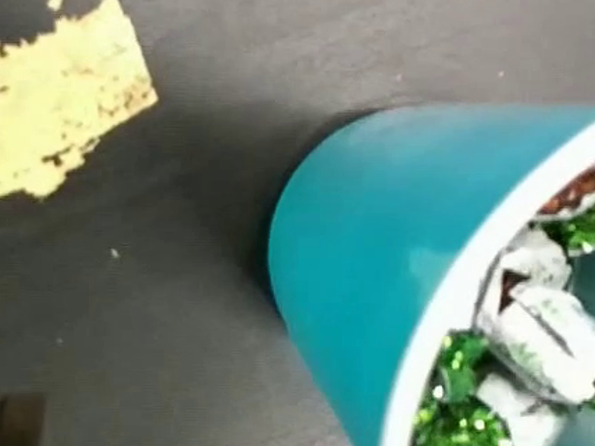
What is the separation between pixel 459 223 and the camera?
144mm

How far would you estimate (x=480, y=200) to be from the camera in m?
0.143

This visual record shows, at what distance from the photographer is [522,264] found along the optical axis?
0.702 ft

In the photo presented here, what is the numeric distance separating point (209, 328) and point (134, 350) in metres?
0.019

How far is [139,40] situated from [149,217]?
3.9 cm

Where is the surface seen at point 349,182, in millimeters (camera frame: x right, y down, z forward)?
(9, -7, 197)

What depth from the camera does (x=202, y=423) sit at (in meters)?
0.247

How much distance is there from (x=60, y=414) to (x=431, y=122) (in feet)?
0.357

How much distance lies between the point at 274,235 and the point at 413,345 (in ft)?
0.332

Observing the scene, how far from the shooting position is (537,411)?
21.8cm

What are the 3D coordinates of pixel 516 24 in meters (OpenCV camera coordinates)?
(0.048, -0.044, 0.248)

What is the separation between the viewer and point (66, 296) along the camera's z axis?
0.231 meters

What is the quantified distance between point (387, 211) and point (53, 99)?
0.088 m

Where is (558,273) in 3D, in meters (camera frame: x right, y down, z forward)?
(0.051, 0.011, 0.217)

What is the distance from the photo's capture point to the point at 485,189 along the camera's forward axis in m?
0.144

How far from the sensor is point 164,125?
23.0 cm

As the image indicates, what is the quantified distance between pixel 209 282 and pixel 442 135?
7.8 centimetres

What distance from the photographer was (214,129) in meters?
0.233
